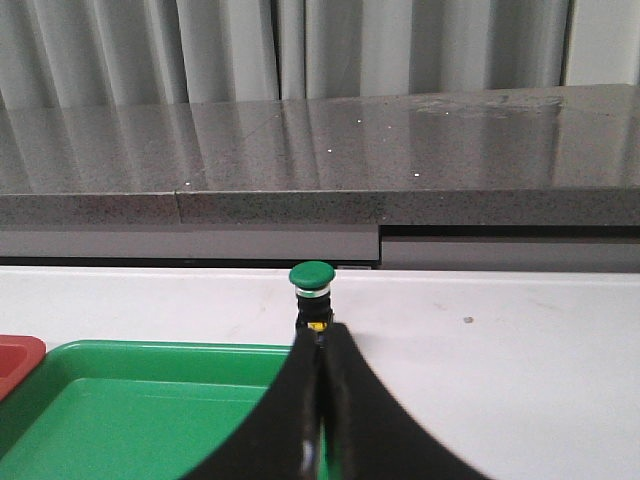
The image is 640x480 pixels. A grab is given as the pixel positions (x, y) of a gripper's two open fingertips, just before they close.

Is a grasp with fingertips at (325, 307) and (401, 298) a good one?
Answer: No

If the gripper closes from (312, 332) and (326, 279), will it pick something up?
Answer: Yes

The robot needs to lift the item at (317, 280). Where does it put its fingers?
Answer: [[279, 306], [349, 300]]

